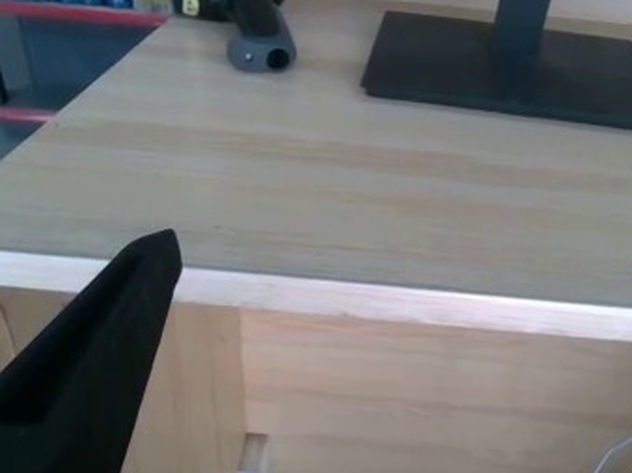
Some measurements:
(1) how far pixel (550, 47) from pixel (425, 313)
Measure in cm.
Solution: Around 35.9 cm.
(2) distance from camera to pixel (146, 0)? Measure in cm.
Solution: Somewhere near 147.4 cm.
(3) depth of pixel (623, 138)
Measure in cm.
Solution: Depth: 39.1 cm.
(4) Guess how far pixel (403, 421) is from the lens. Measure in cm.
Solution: Around 98.7 cm.
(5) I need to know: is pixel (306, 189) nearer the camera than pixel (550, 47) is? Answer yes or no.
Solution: yes
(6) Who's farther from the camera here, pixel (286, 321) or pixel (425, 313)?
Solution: I think pixel (286, 321).
